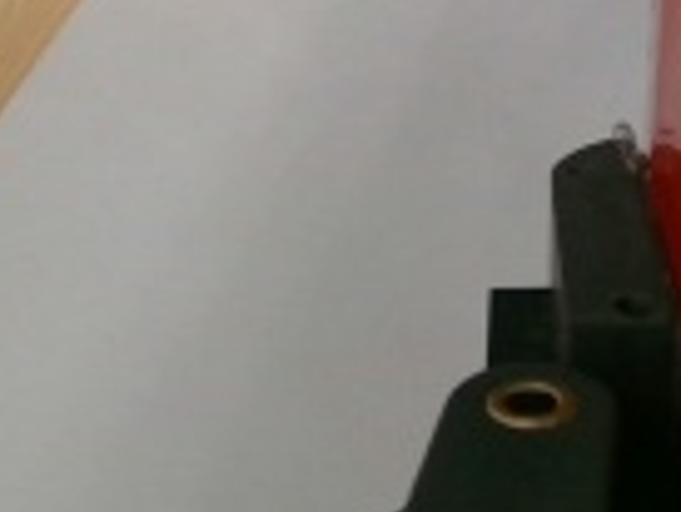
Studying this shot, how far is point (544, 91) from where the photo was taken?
14.66 inches

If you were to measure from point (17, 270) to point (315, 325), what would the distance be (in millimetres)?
132

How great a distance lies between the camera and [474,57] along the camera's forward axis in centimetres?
39.1

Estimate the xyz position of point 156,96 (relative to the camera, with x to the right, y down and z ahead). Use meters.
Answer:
(-0.071, -0.064, 0.449)

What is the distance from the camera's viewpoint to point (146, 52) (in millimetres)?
463

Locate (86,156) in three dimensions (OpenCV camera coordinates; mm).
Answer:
(-98, -40, 450)

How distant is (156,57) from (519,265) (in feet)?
0.630

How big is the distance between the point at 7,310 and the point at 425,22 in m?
0.189

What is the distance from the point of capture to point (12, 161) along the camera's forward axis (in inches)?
18.35

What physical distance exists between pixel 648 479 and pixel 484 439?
0.060 feet

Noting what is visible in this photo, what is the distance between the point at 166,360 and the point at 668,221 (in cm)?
31.4

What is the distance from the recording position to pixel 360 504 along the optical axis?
33.8 cm

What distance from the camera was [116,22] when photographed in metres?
0.479

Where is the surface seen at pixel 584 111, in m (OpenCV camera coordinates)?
(0.084, -0.050, 0.362)

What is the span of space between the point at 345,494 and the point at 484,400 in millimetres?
275

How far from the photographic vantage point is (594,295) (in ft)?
0.271

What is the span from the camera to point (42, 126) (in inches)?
18.42

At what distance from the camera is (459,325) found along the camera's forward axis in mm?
349
